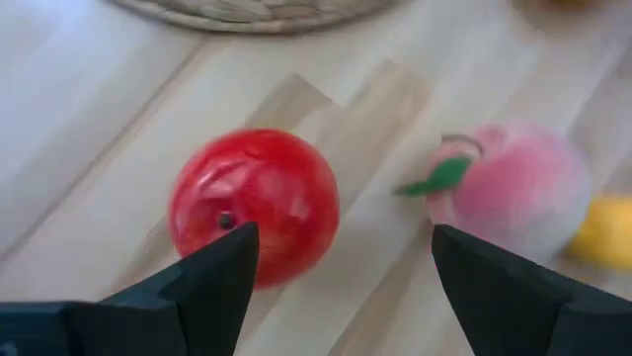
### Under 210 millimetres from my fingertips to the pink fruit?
yep

